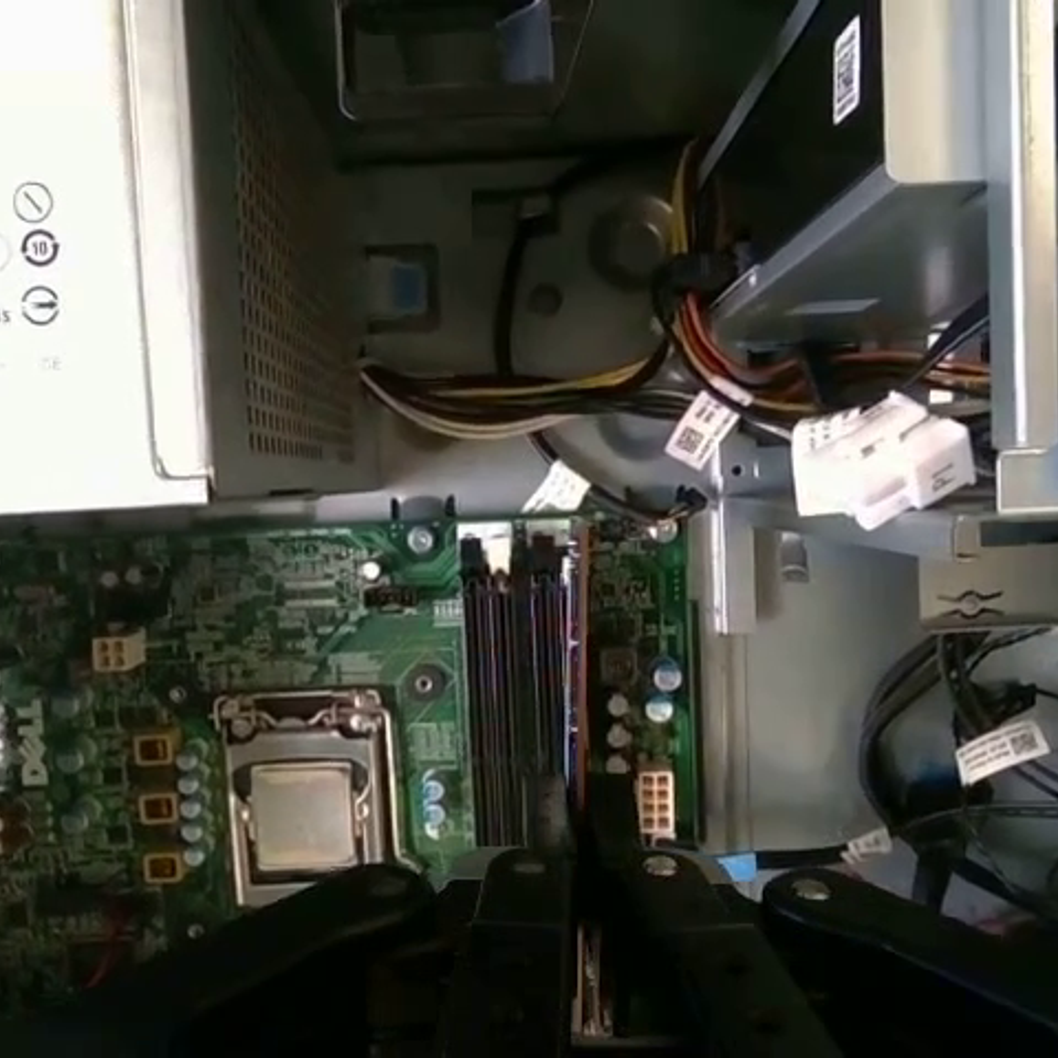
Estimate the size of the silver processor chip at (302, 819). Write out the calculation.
True size: about 3.3 cm
Edges: (299, 763), (306, 869)
Size in the image = sqrt((306 - 299)^2 + (869 - 763)^2) = 106 px
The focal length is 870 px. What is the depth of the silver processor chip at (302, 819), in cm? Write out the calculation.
Distance from the camera = focal length * true size / size in the image = 870 * 3.3 / 106 = 27.1 cm
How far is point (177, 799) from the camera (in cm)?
26.3
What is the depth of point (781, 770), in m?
0.28
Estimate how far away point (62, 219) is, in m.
0.12
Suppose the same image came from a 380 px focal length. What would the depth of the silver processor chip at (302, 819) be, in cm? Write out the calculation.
Distance from the camera = focal length * true size / size in the image = 380 * 3.3 / 106 = 11.8 cm
